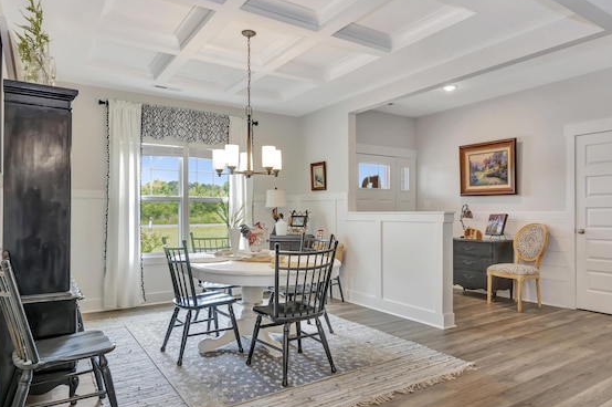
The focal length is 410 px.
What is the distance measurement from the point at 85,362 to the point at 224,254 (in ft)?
4.35

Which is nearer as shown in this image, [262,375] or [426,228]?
[262,375]

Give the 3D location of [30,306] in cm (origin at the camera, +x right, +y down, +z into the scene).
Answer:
(-157, 59, 242)

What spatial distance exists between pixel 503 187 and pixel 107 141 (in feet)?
16.4

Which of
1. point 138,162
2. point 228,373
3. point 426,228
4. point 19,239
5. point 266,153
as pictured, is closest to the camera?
point 19,239

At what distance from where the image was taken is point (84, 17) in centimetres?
328

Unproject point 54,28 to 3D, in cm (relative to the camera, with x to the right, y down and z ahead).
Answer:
(-204, -142, 347)

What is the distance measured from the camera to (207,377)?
9.30 feet

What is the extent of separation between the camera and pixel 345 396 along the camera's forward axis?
8.27 feet

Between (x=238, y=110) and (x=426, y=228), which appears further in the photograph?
(x=238, y=110)

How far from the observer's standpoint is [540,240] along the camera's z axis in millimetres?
4891

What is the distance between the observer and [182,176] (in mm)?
5472

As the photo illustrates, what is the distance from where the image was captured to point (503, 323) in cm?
411

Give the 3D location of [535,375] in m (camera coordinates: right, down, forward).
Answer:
(1.60, 1.20, 2.80)

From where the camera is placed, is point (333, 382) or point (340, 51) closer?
point (333, 382)

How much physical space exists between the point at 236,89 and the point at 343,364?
3404 millimetres

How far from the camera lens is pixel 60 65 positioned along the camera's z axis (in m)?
4.29

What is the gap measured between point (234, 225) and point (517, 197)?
3733 mm

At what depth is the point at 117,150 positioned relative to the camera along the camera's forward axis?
193 inches

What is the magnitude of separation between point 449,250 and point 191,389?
103 inches

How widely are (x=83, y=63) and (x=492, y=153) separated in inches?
196

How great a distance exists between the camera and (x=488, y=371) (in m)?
2.88

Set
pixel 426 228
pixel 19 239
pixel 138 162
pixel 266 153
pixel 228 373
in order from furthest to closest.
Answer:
pixel 138 162 > pixel 426 228 > pixel 266 153 > pixel 228 373 > pixel 19 239
